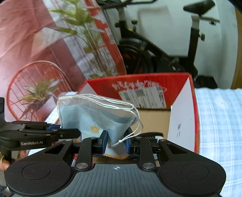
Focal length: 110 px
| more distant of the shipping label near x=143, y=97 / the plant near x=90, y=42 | The plant. |
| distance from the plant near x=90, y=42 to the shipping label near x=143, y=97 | 24.3 inches. |
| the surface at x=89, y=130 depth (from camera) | 6.7 inches. |
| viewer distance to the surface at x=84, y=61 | 27.6 inches. |
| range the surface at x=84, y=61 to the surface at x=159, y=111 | 23.7 inches. |
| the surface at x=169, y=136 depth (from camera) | 9.0 inches. |
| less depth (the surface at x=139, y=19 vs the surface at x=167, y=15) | The surface at x=167, y=15. |
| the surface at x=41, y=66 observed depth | 19.7 inches. |
